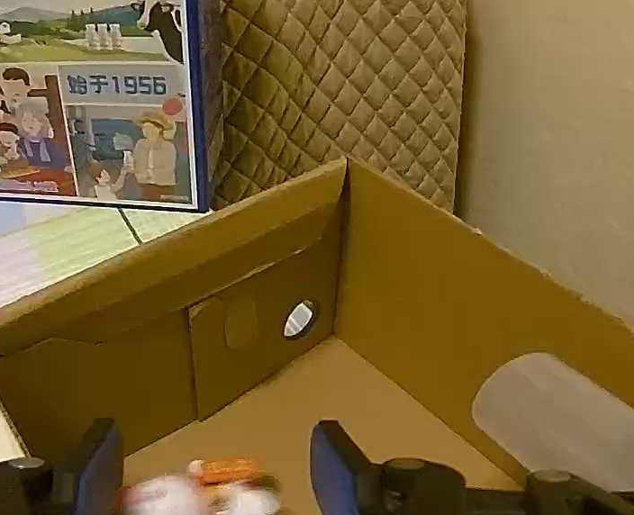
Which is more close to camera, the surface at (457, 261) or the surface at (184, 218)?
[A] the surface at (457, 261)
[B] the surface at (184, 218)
[A] the surface at (457, 261)
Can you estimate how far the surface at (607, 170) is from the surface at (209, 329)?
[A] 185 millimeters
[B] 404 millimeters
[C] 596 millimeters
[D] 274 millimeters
[C] 596 millimeters
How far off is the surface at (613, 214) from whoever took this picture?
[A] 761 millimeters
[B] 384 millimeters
[A] 761 millimeters
